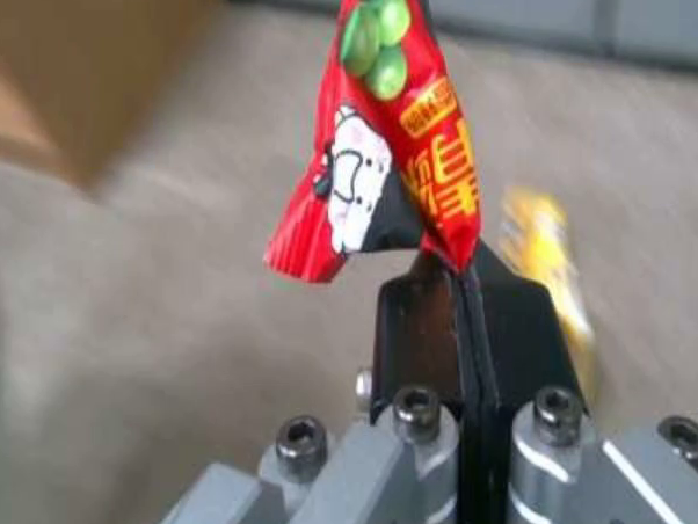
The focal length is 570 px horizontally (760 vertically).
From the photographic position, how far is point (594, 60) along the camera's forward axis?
677mm

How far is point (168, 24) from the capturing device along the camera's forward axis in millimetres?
776

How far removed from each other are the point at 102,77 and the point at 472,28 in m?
0.457

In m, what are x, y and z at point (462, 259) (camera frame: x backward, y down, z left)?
(-0.129, -0.001, -0.026)

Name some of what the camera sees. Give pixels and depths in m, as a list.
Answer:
- red packet (390,107): 0.125 m

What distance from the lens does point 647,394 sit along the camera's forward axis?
1.578 ft

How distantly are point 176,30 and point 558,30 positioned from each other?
1.641 ft

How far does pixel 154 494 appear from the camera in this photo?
0.501m

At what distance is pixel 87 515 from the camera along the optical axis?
1.651 ft

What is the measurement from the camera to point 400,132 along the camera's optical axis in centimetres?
12.7

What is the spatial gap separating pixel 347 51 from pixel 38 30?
0.623m

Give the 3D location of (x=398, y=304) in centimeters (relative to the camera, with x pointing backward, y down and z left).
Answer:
(-12.0, 0.7, -1.1)

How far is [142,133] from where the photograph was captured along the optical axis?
0.764 m

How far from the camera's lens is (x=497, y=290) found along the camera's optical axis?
0.119 meters
